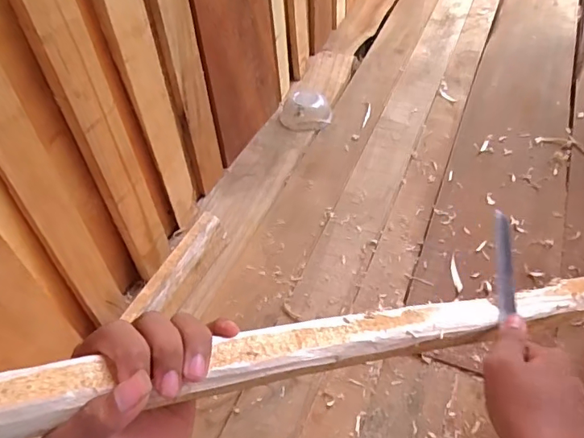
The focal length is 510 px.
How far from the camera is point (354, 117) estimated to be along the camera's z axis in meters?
0.972

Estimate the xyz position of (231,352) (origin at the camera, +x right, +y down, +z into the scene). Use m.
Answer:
(-0.037, 0.083, 0.317)

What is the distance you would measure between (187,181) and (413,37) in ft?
2.283

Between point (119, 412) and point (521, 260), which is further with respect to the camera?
point (521, 260)

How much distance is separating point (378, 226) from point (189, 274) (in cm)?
29.5

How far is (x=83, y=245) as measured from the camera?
0.604m

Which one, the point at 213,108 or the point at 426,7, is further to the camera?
the point at 426,7

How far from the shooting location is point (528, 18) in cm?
120.0

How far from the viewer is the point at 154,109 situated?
65.1cm

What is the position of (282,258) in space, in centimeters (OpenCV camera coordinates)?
(-1.4, 5.9, 75.0)

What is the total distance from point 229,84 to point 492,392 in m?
0.618

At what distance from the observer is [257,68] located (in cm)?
88.8

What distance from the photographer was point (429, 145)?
90.6 centimetres

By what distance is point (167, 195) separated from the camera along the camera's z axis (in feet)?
2.452

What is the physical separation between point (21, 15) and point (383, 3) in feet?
3.295

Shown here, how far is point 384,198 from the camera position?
2.714ft

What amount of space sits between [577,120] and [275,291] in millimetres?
666

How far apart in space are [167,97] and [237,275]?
26.2cm

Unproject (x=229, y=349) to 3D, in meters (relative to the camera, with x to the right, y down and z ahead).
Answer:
(-0.038, 0.081, 0.317)

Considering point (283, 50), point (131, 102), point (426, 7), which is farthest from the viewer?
point (426, 7)

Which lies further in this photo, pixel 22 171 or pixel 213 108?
pixel 213 108

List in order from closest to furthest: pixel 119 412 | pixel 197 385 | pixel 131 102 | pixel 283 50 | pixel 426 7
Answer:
pixel 119 412 < pixel 197 385 < pixel 131 102 < pixel 283 50 < pixel 426 7

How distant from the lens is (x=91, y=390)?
27.4 centimetres
